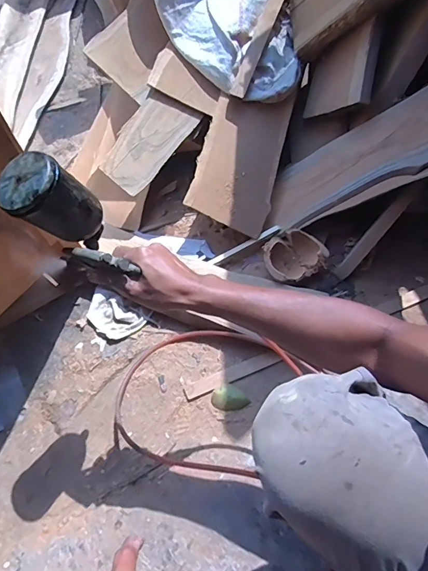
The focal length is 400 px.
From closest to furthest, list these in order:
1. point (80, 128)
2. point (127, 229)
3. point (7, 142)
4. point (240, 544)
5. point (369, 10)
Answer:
point (7, 142)
point (240, 544)
point (369, 10)
point (127, 229)
point (80, 128)

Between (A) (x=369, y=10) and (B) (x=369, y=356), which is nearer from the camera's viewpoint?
(B) (x=369, y=356)

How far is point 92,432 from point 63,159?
693 mm

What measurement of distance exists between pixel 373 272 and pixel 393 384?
477 millimetres

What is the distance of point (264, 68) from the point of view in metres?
0.903

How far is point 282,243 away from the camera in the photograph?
0.897 m

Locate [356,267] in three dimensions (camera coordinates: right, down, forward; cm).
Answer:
(31.2, -4.0, 87.3)

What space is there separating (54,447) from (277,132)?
0.821 metres

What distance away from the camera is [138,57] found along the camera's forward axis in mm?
864

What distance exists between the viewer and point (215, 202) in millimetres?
884

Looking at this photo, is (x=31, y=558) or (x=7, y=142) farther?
(x=31, y=558)

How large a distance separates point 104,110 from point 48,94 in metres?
0.237

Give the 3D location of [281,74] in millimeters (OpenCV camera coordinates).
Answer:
(160, -503, 925)

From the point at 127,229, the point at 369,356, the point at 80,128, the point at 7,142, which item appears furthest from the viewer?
the point at 80,128

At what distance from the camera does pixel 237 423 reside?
0.792m

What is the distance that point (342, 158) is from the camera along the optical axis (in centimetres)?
83.8

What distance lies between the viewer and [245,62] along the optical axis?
88.6 cm

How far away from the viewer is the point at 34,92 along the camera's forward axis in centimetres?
112.1

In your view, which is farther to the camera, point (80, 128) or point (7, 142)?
point (80, 128)

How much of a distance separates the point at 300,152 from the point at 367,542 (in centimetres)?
87.9

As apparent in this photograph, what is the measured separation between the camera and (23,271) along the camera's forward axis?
0.734 meters

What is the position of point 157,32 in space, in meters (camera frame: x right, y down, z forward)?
(-0.123, -0.555, 0.856)

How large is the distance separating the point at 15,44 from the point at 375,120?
105.4 cm
